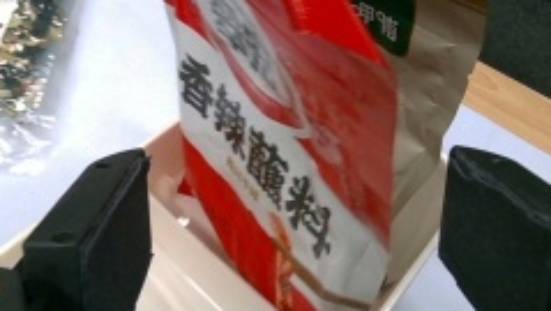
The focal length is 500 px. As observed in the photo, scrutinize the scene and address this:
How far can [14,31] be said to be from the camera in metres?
0.34

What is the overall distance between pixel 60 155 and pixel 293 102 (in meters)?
0.22

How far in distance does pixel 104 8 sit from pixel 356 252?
0.32 metres

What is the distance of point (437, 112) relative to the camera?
195 mm

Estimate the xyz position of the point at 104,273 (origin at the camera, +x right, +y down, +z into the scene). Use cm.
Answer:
(-2.5, 1.8, 7.4)

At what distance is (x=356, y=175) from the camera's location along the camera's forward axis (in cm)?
13.2

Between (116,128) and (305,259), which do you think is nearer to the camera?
(305,259)

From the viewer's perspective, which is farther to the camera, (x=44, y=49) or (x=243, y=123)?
(x=44, y=49)

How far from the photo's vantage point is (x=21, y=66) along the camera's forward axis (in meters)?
0.33

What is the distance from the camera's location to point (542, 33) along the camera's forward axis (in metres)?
1.51

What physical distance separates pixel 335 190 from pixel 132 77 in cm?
24.5

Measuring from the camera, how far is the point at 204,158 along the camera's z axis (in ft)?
0.79

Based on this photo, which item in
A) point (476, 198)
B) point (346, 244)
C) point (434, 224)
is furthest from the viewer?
point (434, 224)

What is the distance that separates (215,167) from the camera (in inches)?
9.23

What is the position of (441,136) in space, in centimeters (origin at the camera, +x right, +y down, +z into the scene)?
(6.5, -0.7, 20.0)

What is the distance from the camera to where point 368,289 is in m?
0.16

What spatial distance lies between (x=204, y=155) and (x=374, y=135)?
145 millimetres

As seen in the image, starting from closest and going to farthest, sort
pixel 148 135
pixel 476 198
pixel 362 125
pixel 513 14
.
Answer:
pixel 476 198
pixel 362 125
pixel 148 135
pixel 513 14

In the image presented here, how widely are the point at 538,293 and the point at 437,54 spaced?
121 mm

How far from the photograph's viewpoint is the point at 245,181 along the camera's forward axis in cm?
21.2

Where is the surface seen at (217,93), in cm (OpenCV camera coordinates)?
(-2.4, -2.6, 20.8)

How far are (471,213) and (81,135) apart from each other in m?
0.28
